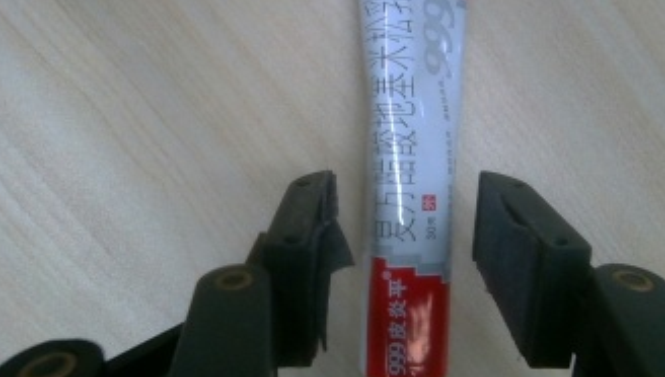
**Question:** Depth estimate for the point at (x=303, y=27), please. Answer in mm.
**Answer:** 119 mm

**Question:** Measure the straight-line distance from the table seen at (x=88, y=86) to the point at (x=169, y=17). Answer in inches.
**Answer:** 1 in

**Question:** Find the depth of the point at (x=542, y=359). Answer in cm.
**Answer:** 7 cm

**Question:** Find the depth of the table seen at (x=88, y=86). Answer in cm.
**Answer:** 12 cm

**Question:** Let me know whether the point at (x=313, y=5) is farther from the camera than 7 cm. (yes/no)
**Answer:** Yes

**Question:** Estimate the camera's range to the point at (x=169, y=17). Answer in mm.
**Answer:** 120 mm

